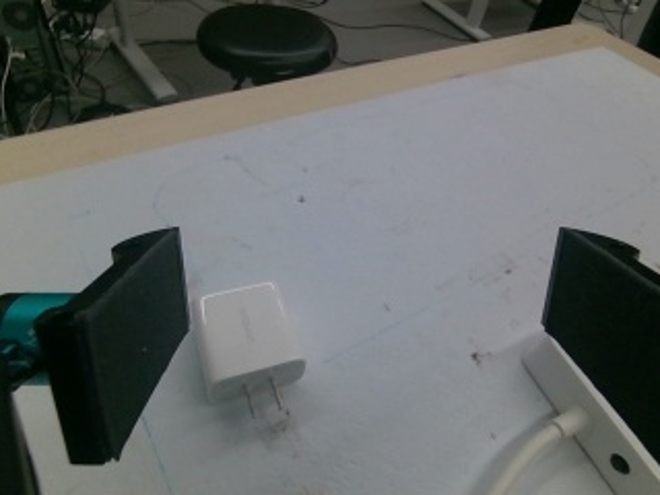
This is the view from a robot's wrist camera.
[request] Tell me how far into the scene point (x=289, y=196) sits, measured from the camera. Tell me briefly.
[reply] Point (x=289, y=196) lies at roughly 32.2 centimeters from the camera.
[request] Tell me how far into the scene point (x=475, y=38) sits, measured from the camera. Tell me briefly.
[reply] Point (x=475, y=38) lies at roughly 249.4 centimeters from the camera.
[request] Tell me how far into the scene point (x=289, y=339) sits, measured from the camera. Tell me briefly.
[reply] Point (x=289, y=339) lies at roughly 21.4 centimeters from the camera.
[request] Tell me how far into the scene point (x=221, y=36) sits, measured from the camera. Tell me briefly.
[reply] Point (x=221, y=36) lies at roughly 97.8 centimeters from the camera.
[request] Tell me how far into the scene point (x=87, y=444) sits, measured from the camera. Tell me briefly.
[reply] Point (x=87, y=444) lies at roughly 6.6 centimeters from the camera.
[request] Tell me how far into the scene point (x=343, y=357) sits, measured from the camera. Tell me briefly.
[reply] Point (x=343, y=357) lies at roughly 24.4 centimeters from the camera.
